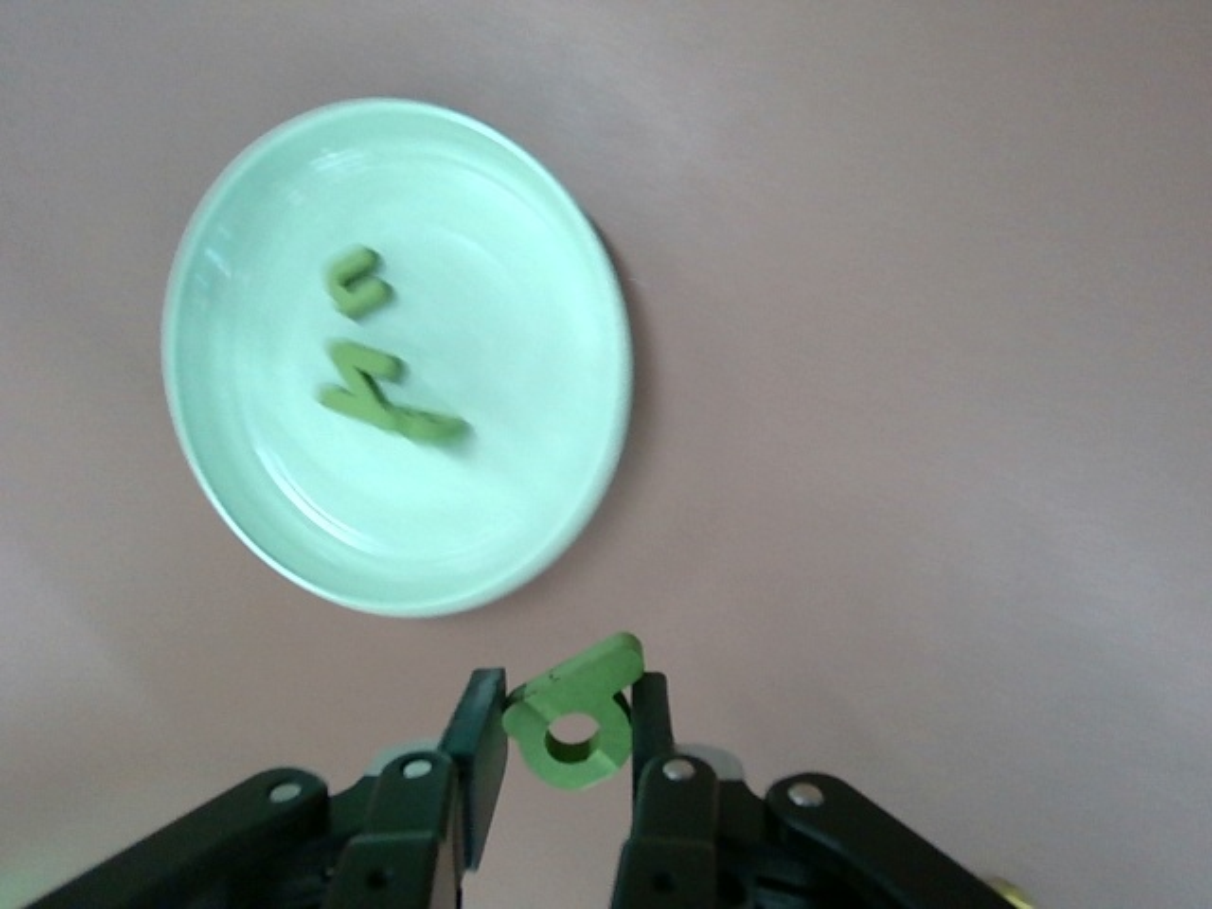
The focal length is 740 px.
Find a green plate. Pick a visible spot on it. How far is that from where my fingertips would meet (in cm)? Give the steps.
Where the fingertips would meet: at (565, 740), depth ≈ 16.4 cm
Green plate: at (502, 317), depth ≈ 29.5 cm
Ahead = object depth − fingertip depth = 29.5 − 16.4 = 13.1 cm
Right of the fingertips ≈ -3.4 cm
Down from the fingertips ≈ -12.1 cm
Total distance = √(ahead² + right² + down²) = √(13.1² + (-3.4)² + (-12.1)²) = 18.2 cm
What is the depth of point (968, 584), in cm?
27.6
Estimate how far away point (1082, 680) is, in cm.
27.2
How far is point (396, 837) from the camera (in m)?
0.094
